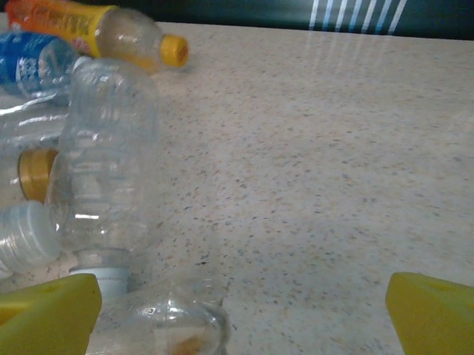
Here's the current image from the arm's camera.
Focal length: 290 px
If the fingertips moved straight toward the orange-labelled bottle located at (81, 26) and could travel 74cm, would they fall short of it? True or false?
false
Is the blue-labelled bottle located at (29, 63) to the left of the tool center point of the end effector? True or false?
true
